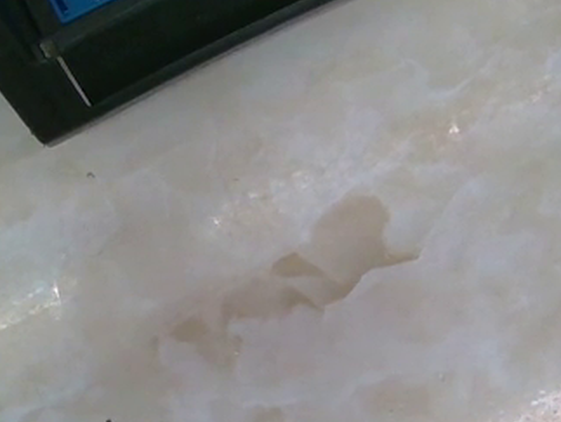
What is the distance between the camera and the point at [150, 89]? Answer in cm. Answer in JSON. -> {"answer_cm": 17.3}
Compute the norm of the vector from the point at [311, 306] to the point at [9, 66]. Answer in cm. Answer in JSON. -> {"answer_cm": 11.2}
What's the camera's distance to the point at [9, 66]? Answer in cm. Answer in JSON. -> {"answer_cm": 14.8}
Estimate how far from the lens the point at [478, 391] is. Answer in cm. Answer in JSON. -> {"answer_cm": 22.2}
Give me the depth of the point at [311, 306]. Answer in cm. Answer in JSON. -> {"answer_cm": 21.3}
